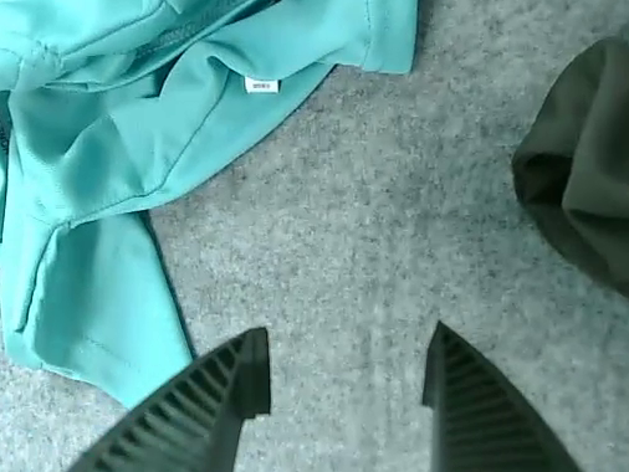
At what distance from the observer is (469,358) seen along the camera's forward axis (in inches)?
4.61

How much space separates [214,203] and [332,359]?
2.99 inches

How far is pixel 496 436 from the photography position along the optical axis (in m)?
0.09

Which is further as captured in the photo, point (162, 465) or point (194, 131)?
point (194, 131)

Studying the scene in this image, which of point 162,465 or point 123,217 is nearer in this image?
point 162,465

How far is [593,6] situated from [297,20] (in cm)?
9.7

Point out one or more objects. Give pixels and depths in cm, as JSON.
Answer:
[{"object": "grey table", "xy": [403, 236], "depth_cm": 20.6}]

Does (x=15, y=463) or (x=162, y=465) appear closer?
(x=162, y=465)

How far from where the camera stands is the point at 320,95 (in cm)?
21.0

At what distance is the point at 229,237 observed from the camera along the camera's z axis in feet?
0.72

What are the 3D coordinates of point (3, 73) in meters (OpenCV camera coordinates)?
(-0.109, -0.057, 0.197)

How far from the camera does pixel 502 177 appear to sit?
0.657 feet

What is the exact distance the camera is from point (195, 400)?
4.11 inches

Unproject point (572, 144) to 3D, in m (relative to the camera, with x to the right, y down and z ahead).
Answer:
(0.080, -0.028, 0.180)

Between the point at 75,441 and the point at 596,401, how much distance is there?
215 millimetres

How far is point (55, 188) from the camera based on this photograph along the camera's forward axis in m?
0.21

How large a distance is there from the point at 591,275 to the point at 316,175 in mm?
100

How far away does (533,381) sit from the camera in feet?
0.67
